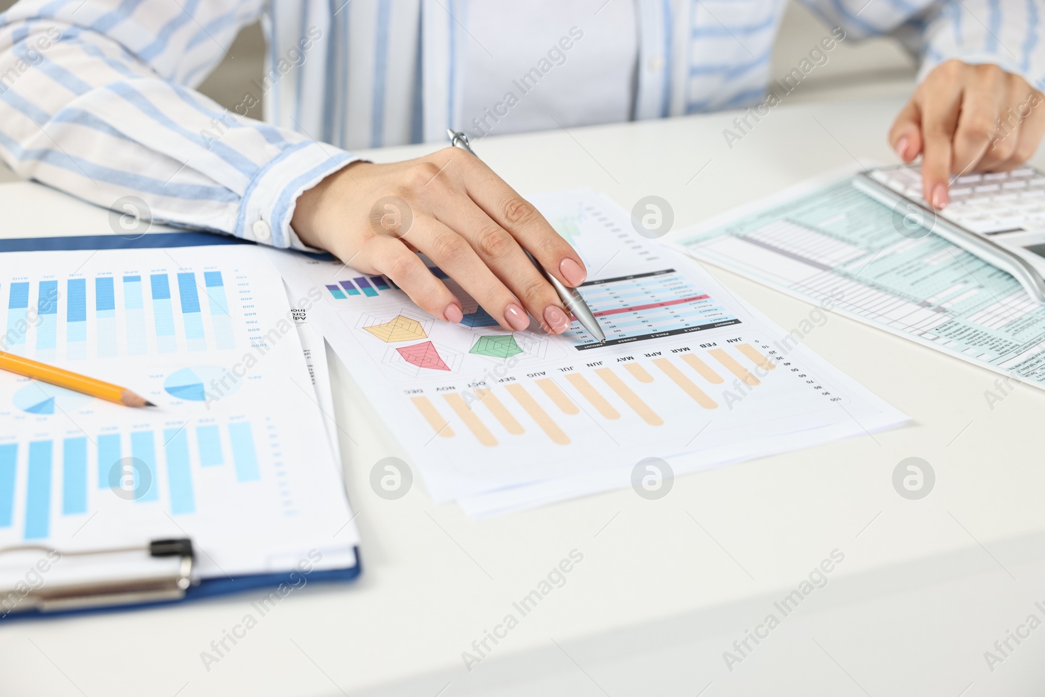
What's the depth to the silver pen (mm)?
Approximately 598 millimetres.

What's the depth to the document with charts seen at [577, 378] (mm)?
Approximately 557 millimetres.

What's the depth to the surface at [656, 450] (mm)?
Approximately 519 millimetres.

